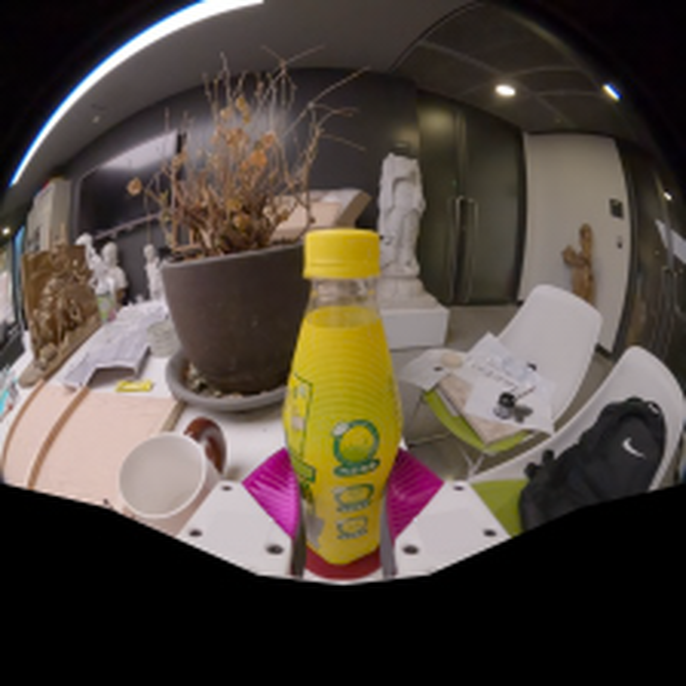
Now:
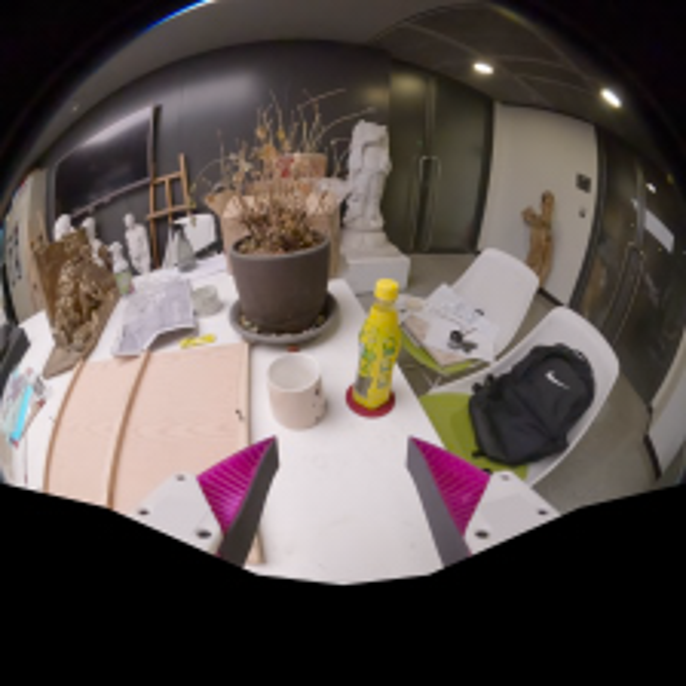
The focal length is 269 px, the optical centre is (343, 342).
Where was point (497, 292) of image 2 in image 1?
[553, 339]
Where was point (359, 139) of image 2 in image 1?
[390, 174]
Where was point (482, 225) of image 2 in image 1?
[522, 272]
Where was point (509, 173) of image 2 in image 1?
[546, 211]
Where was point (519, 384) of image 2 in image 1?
[589, 462]
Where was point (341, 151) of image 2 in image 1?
[372, 192]
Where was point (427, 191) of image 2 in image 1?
[464, 236]
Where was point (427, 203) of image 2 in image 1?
[465, 250]
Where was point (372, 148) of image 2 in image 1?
[403, 184]
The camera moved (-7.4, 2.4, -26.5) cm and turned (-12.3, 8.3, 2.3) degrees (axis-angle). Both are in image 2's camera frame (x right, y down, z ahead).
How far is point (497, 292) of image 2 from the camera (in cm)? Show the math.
In image 1: (553, 339)
Lens distortion: too large to triangulate
Depth by eye ≈ 111.0 cm
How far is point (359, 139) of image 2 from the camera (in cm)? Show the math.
In image 1: (390, 174)
Lens distortion: too large to triangulate
Depth by eye ≈ 173.9 cm
